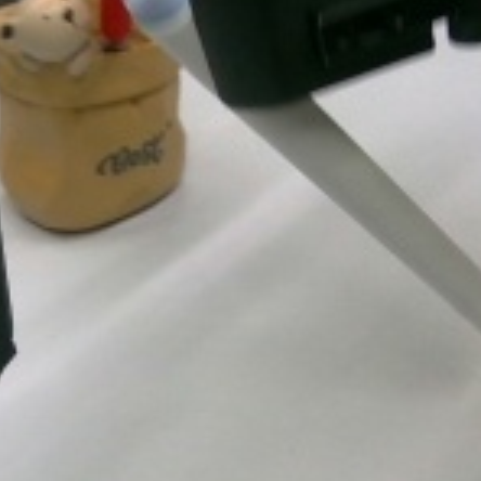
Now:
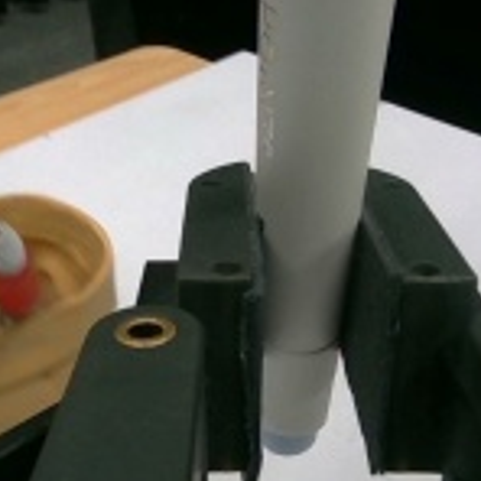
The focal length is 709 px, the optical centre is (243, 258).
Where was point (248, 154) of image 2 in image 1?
hidden
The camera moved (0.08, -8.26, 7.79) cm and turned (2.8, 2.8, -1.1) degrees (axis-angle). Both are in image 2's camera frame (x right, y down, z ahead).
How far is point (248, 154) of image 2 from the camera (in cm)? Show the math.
Match in image 1: hidden, so can't triangulate
Estimated depth ≈ 42.9 cm
